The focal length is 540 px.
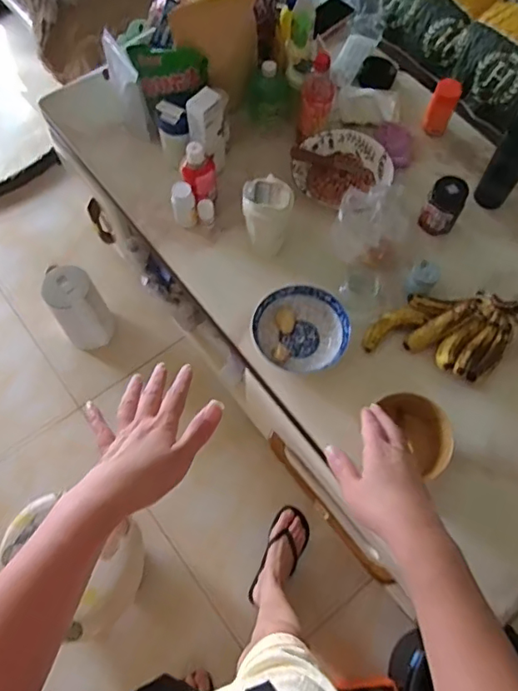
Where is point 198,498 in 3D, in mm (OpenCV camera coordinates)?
(-145, 368, 1301)

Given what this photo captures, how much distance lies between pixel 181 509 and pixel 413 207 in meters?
0.855

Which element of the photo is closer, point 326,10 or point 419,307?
point 419,307

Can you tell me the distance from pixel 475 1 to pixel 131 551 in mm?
1498

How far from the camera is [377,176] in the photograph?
1.055 metres

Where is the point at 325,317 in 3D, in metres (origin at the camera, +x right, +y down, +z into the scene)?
(0.116, -0.049, 0.950)

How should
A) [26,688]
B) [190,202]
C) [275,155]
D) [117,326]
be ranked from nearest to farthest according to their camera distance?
[26,688] → [190,202] → [275,155] → [117,326]

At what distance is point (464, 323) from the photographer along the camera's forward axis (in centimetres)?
92.5

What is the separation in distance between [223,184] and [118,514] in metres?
0.811

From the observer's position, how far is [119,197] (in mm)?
1113

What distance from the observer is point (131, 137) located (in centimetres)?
110.5

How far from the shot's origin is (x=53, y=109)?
4.049ft

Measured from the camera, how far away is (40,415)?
1376mm

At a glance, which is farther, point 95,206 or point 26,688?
point 95,206

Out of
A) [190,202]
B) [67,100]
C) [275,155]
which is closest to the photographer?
[190,202]

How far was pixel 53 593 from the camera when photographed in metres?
0.364

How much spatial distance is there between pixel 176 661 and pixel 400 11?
1658 mm

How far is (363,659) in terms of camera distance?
1.219 meters

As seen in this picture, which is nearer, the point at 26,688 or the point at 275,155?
the point at 26,688

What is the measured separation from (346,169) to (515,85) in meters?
0.537

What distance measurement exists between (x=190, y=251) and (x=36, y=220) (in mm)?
720

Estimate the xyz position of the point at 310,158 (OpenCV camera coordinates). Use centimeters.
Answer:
(10.1, -36.7, 106.1)

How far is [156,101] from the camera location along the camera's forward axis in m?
1.048
